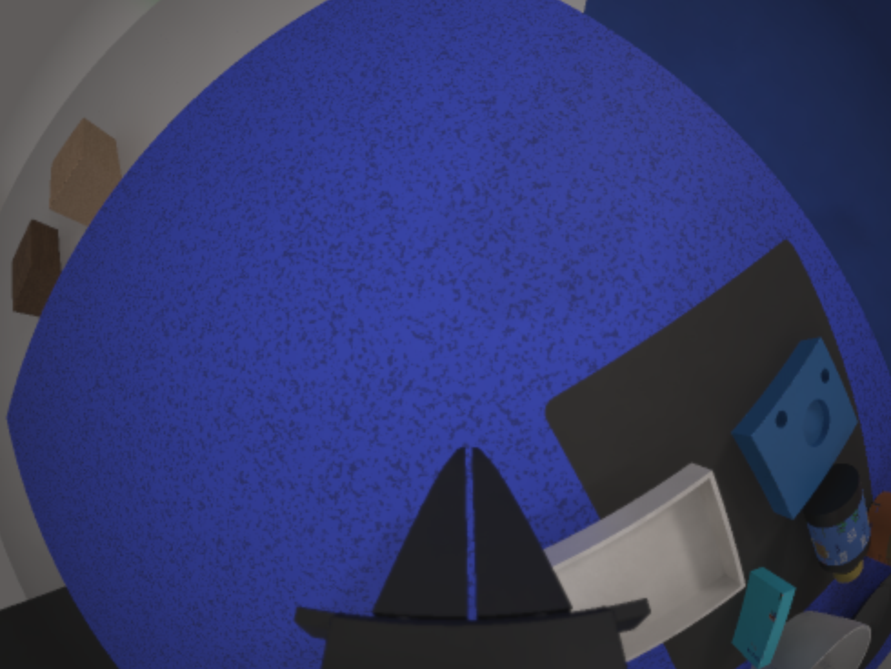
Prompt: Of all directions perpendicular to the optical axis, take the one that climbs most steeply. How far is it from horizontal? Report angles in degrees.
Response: 10 deg

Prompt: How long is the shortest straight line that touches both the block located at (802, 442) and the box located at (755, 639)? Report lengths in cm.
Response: 5 cm

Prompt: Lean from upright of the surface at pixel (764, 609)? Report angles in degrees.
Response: 0 deg

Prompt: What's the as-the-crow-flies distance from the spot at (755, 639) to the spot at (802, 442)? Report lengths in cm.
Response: 15 cm

